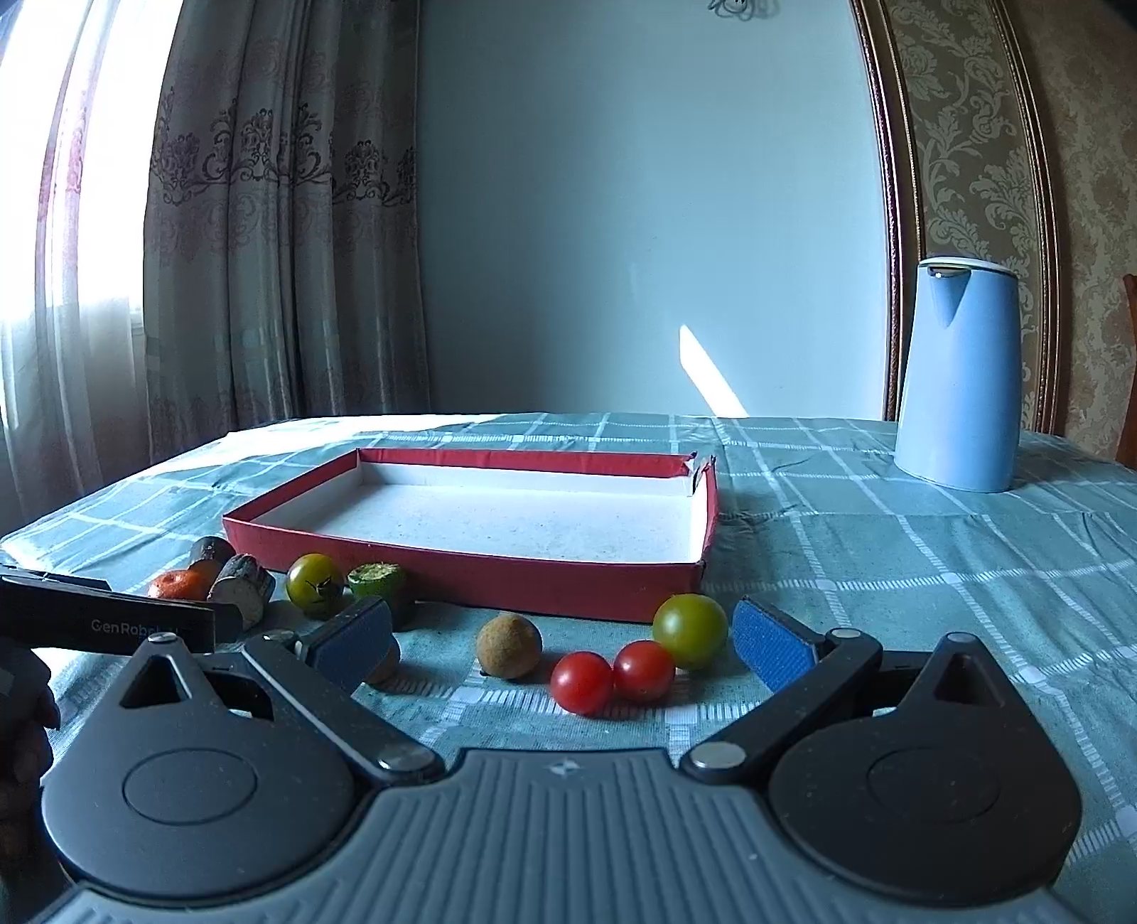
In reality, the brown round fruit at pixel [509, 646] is 2.8 cm wide.
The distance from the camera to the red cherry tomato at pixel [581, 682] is 19.5 cm.
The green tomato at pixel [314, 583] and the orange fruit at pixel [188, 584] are 7.8 cm apart.
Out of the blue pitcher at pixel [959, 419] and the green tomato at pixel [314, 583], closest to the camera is the green tomato.
